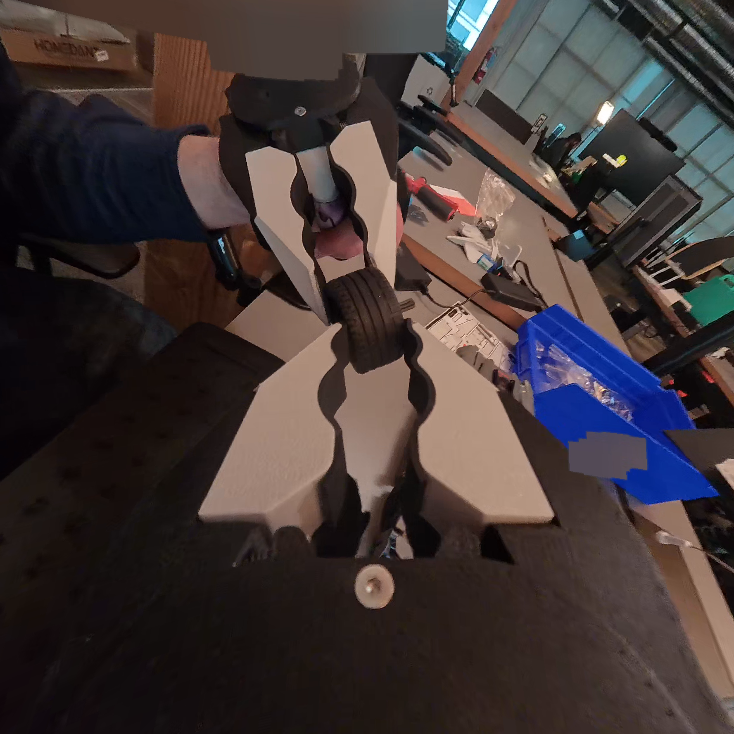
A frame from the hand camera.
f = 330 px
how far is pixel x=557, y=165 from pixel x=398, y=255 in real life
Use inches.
198.6 in

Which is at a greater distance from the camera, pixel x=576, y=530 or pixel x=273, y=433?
Pixel x=273, y=433, I'd say.

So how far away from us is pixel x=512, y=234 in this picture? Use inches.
Pixel x=512, y=234 sits about 38.3 in away.

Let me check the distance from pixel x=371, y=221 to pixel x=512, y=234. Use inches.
Close to 38.7 in.

